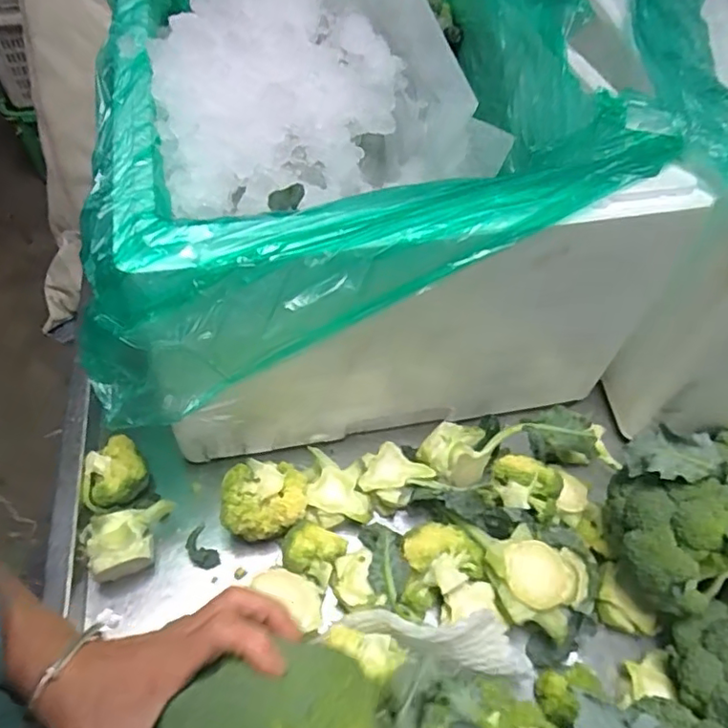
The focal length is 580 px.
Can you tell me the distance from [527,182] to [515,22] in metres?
0.29

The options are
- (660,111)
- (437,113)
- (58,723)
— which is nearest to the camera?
(58,723)

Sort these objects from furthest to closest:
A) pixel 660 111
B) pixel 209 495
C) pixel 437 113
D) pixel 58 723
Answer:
1. pixel 437 113
2. pixel 209 495
3. pixel 660 111
4. pixel 58 723

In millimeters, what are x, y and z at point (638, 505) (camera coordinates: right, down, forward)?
(199, 103, 447)

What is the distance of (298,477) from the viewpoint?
0.50m

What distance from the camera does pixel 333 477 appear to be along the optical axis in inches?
20.04

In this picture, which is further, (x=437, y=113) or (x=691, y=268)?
(x=437, y=113)

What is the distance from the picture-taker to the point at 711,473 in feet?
1.42

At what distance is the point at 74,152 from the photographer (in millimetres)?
1281

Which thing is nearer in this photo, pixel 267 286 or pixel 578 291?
pixel 267 286

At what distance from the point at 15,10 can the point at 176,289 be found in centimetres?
146.6

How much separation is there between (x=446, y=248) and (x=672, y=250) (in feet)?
0.55

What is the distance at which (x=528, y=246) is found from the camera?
0.40 m

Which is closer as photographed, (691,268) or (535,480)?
(691,268)

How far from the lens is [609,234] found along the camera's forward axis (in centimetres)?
41.1

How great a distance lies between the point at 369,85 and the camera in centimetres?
52.5

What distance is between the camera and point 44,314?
1571mm

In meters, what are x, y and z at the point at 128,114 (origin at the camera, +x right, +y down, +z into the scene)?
(-0.177, -0.188, 0.421)

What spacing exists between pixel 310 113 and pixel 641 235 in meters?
0.26

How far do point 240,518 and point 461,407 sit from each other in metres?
0.23

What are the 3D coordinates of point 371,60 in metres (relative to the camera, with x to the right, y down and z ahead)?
(0.006, -0.283, 0.537)

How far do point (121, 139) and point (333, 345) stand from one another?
0.22 metres

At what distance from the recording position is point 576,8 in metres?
0.51
